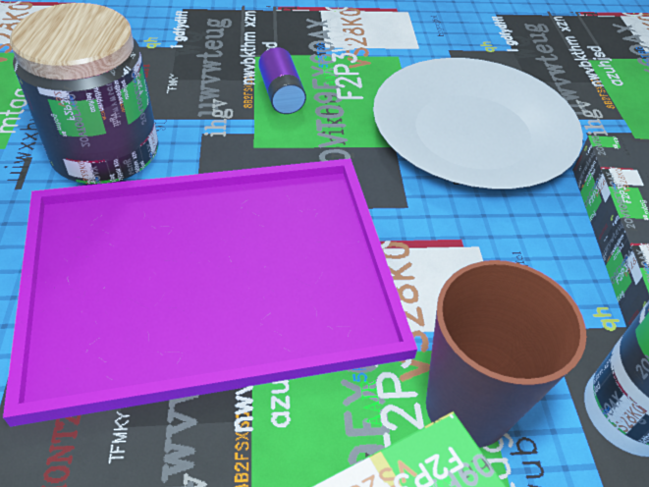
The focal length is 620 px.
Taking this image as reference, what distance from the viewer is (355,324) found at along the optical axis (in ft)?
1.405

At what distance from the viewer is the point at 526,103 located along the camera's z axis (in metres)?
0.598

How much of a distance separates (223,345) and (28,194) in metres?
0.216

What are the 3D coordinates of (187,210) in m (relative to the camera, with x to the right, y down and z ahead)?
(-0.108, -0.026, 0.493)

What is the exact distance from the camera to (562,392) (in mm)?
404

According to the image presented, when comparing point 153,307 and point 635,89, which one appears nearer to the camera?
point 153,307

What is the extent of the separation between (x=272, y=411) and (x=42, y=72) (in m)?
0.277

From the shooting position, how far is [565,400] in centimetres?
40.0

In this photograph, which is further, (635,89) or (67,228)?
(635,89)

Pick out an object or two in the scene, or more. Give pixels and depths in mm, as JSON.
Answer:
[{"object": "tray", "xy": [198, 289], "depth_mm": 442}, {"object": "battery", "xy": [282, 81], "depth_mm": 564}, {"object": "box", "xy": [647, 209], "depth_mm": 464}, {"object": "cup", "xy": [503, 340], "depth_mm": 378}]

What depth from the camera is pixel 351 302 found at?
1.445 ft

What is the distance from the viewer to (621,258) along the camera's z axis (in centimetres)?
45.2

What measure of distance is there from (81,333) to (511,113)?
42.7 cm

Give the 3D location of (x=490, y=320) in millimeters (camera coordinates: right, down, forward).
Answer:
(100, 46, 372)

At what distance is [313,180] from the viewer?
52.2cm

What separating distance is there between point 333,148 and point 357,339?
0.661ft

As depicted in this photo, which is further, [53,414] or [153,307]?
[153,307]

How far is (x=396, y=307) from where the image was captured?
428 mm
